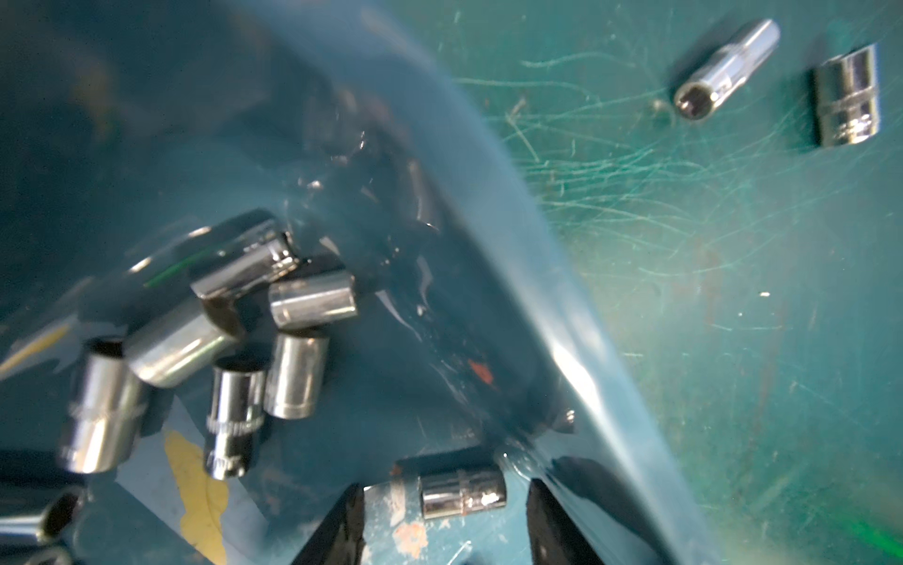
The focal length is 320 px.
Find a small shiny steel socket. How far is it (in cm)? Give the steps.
Pixel: (735, 61)
Opposite edges: (714, 54), (743, 84)
Size in the image = √((743 - 714)² + (84 - 54)²) = 42 px
Actual size ≈ 1.2 cm
Distance from the camera = focal length × actual size / size in the image = 320 × 1.2 / 42 = 9.1 cm
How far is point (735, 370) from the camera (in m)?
0.122
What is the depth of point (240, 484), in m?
0.086
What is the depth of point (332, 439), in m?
0.089
